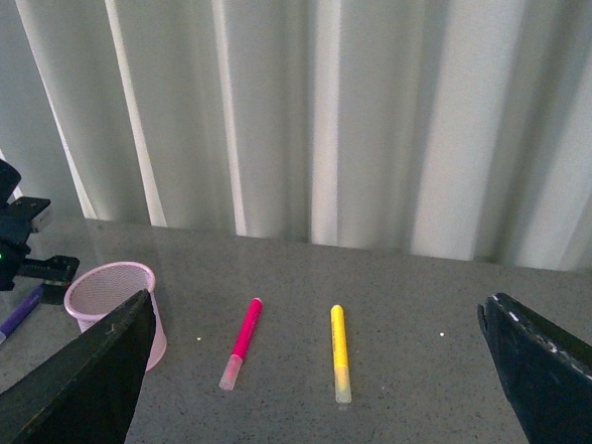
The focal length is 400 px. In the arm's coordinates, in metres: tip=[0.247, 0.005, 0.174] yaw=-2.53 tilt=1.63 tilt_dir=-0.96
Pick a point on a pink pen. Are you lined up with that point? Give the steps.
Pink pen: at (240, 350)
Going straight down, the gripper lands: below the image
Gap right in the image: about -0.060 m
Gap up in the image: about 0.262 m
Image right, in the arm's axes = (cos(yaw), sin(yaw)) = (cos(-2.53), sin(-2.53)) = (-0.819, -0.574)
Image up, in the arm's axes = (-sin(yaw), cos(yaw)) = (0.574, -0.819)
Move = gap right * image right + gap up * image up = -0.060 * (-0.819, -0.574) + 0.262 * (0.574, -0.819) = (0.200, -0.180) m
New position = tip + move = (0.247, 0.005) + (0.200, -0.180) = (0.447, -0.175) m
Length of the move = sqrt(0.200^2 + (-0.180)^2) = 0.269 m
Lined up (within 0.02 m)? 0.269 >= 0.02, so no
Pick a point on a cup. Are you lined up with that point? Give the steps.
Cup: at (108, 285)
Going straight down, the gripper lands: below the image
Gap right in the image: about -0.206 m
Gap up in the image: about 0.286 m
Image right, in the arm's axes = (cos(yaw), sin(yaw)) = (cos(-2.53), sin(-2.53)) = (-0.819, -0.574)
Image up, in the arm's axes = (-sin(yaw), cos(yaw)) = (0.574, -0.819)
Move = gap right * image right + gap up * image up = -0.206 * (-0.819, -0.574) + 0.286 * (0.574, -0.819) = (0.333, -0.116) m
New position = tip + move = (0.247, 0.005) + (0.333, -0.116) = (0.580, -0.111) m
Length of the move = sqrt(0.333^2 + (-0.116)^2) = 0.353 m
Lined up (within 0.02 m)? 0.353 >= 0.02, so no
